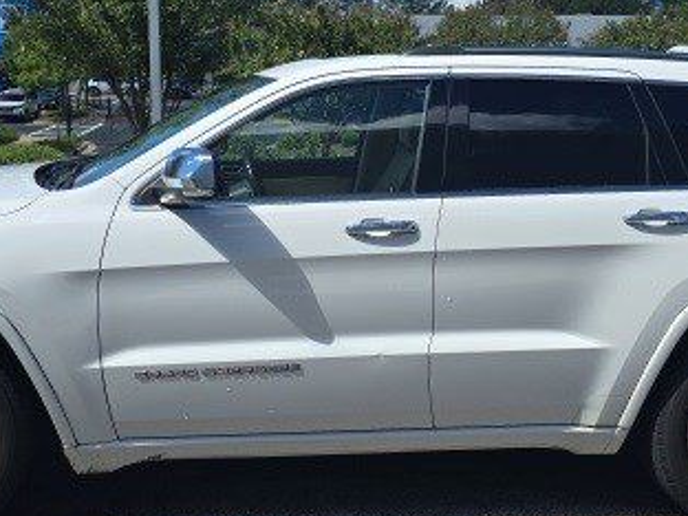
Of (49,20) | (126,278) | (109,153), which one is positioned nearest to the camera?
(126,278)

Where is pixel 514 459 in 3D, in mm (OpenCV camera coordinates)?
(735, 860, 4575)

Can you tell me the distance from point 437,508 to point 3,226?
1.93m

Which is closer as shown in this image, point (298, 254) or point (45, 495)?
point (298, 254)

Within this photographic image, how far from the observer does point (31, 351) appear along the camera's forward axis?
3530mm

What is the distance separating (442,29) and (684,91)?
29.7 metres

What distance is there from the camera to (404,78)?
3.78 meters

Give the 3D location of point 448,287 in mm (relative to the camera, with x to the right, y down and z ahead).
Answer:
(361, 99, 3608)

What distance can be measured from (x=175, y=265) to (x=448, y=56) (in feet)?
4.29

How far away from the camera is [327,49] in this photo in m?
18.8

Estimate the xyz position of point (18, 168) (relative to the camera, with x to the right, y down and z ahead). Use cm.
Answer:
(-145, -40, 457)

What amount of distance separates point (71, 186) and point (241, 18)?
13717mm

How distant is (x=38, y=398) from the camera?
12.2 feet

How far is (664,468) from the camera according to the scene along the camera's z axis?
12.6ft

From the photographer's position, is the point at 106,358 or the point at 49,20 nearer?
the point at 106,358

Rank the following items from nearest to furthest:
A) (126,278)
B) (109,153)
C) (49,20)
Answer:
(126,278) < (109,153) < (49,20)

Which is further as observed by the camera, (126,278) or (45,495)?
(45,495)

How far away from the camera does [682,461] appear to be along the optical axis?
3816 millimetres

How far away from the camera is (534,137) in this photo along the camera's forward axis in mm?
3742

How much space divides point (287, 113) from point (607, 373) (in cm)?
147

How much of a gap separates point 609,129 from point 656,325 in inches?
28.4

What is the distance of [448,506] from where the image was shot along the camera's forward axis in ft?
13.4

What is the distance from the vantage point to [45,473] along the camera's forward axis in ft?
14.5
